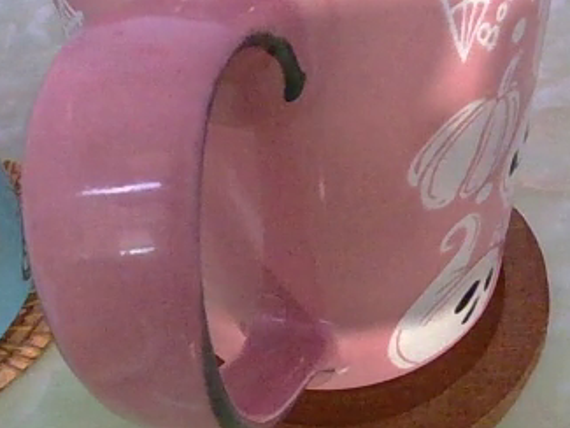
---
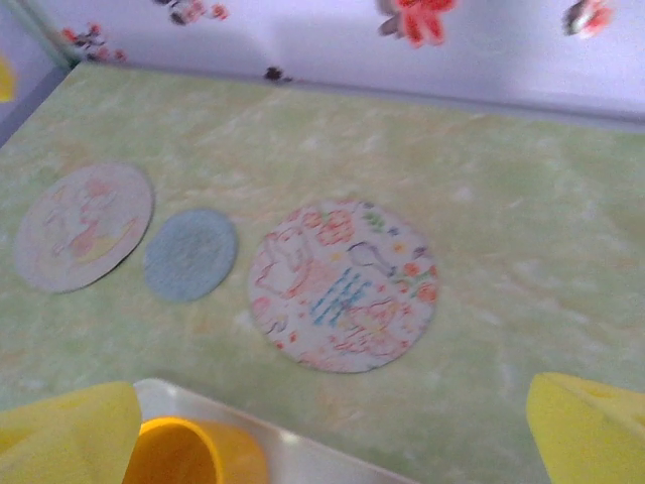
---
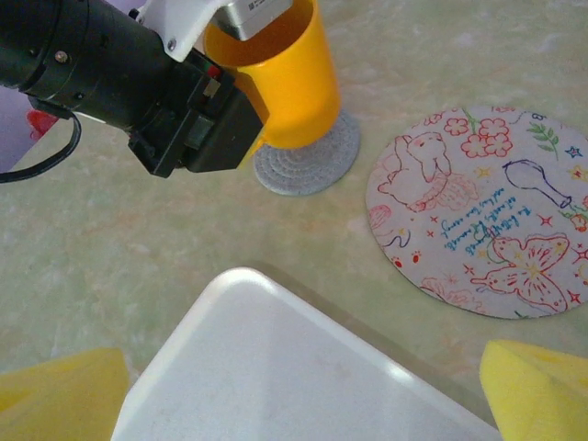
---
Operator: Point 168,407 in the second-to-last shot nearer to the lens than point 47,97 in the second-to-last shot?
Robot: Yes
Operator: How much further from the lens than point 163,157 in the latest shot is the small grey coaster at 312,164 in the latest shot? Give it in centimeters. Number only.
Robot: 14.3
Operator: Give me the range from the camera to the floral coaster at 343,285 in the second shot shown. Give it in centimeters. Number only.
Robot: 37.0
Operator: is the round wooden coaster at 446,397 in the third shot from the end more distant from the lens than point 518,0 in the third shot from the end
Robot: Yes
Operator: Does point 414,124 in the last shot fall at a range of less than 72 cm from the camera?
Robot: Yes
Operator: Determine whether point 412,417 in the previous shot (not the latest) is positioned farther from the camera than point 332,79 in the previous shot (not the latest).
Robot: No
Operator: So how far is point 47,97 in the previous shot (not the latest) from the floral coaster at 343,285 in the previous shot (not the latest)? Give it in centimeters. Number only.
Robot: 65.6
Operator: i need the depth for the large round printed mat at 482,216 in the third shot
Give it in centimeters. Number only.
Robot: 26.2
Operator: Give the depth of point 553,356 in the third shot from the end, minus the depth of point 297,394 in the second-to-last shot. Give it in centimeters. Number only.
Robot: -16.1
